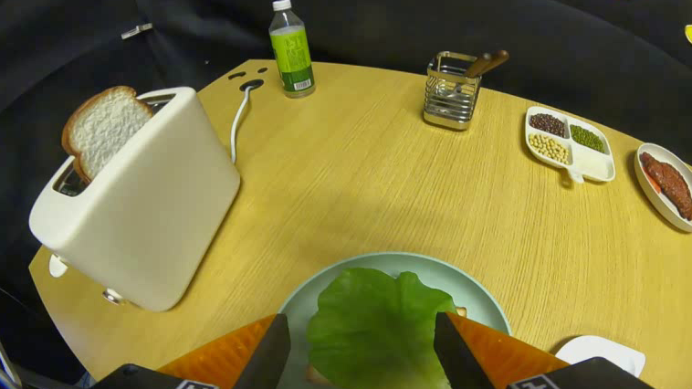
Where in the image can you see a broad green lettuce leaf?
(377, 339)

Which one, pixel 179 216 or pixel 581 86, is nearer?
pixel 179 216

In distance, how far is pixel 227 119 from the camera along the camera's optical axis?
1.679 feet

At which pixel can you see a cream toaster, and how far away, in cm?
[142,213], 21.0 cm

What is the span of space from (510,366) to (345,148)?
0.37 meters

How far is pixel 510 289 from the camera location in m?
0.24

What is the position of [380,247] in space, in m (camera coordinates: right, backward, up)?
(0.034, -0.295, -0.062)

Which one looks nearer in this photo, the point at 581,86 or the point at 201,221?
the point at 201,221

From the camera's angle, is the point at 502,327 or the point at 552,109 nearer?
the point at 502,327

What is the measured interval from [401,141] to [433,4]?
34.6cm

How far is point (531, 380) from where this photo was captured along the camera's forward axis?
0.199 feet

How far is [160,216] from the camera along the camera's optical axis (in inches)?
9.11

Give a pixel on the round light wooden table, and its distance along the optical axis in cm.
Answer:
(366, 180), 36.4 cm

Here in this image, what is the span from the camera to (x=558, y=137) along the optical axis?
0.36 meters

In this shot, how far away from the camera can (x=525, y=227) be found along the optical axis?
0.29m

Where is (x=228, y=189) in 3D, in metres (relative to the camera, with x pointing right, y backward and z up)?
(-0.138, -0.333, 0.007)

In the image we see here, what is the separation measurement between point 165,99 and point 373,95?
360mm

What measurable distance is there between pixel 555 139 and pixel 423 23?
360mm

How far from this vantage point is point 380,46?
572mm

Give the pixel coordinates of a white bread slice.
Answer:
(101, 127)

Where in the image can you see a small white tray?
[602,354]

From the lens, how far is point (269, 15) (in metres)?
0.60
